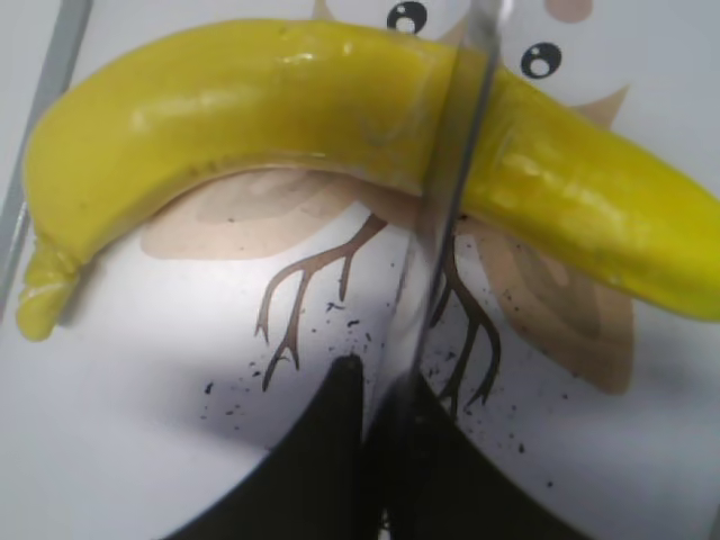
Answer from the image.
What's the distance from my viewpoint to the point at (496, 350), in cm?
About 14.6 cm.
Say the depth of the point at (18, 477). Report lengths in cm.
The camera is 14.7 cm from the point at (18, 477).
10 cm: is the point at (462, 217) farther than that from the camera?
Yes
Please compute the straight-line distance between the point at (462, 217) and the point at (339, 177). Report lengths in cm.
It's about 3.4 cm.
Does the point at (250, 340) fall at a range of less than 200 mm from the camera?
Yes
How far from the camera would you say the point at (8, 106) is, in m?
Estimated at 0.145 m.
